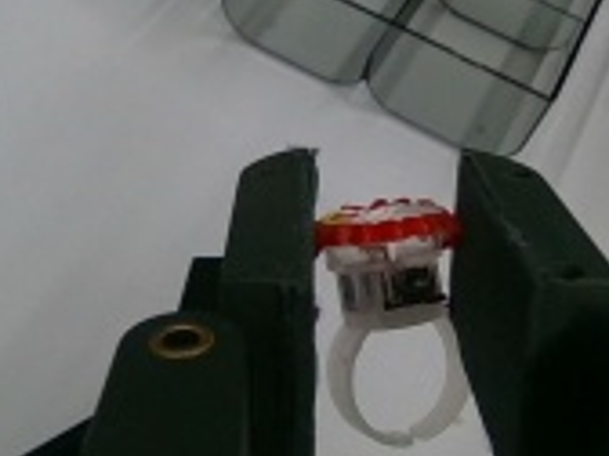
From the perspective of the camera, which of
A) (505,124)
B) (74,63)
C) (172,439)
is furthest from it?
(74,63)

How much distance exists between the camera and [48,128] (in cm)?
27.2

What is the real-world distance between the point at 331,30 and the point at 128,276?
107 mm

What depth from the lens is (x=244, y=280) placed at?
7.5 centimetres

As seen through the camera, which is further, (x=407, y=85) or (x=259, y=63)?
(x=259, y=63)

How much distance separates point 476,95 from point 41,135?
0.148 m

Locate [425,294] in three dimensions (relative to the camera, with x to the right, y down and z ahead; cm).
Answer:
(1.5, 0.8, 9.7)

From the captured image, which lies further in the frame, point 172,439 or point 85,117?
point 85,117

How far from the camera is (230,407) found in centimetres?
6.3

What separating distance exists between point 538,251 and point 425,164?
206 mm

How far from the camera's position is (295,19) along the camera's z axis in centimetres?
27.2

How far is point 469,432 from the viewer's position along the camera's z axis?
0.792ft

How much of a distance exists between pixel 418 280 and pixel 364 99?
20.3 centimetres

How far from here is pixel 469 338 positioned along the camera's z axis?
96 mm

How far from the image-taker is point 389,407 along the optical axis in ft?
0.794

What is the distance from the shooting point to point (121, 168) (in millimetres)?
268

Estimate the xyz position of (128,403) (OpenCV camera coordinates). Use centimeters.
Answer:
(-1.4, 1.4, 6.3)

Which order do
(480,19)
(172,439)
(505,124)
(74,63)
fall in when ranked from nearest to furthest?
(172,439) → (505,124) → (74,63) → (480,19)

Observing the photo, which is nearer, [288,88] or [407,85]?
[407,85]

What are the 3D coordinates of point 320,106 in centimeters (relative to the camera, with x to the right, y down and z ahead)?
(0.6, -4.5, 28.9)

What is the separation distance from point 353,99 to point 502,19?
6.8 cm

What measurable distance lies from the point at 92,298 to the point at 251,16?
0.378 feet

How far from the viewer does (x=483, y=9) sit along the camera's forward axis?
302mm
